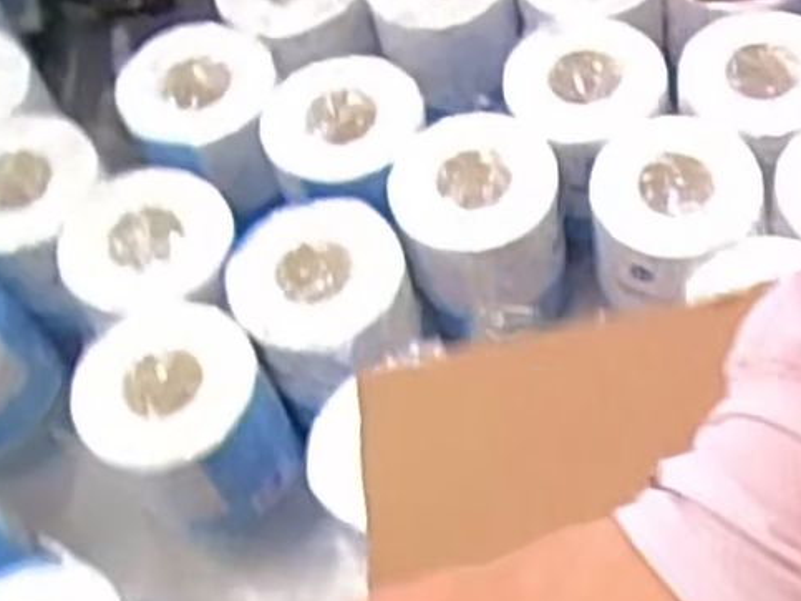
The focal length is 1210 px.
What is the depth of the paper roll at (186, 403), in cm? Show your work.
Edges: (131, 314), (245, 531)
True span ≈ 13.9 cm
Apparent span = √((245 - 131)² + (531 - 314)²) = 245 px
Depth = focal length × true span / apparent span = 1210 × 13.9 / 245 = 68.6 cm
